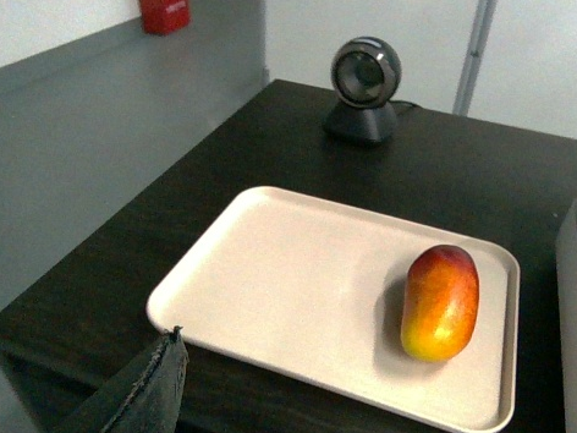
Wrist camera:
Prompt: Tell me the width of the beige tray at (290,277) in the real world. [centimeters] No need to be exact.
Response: It's about 30 cm across.

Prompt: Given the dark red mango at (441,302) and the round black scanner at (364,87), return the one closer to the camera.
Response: The dark red mango, I think.

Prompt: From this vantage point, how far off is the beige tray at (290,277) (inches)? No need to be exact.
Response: It's about 18 in away.

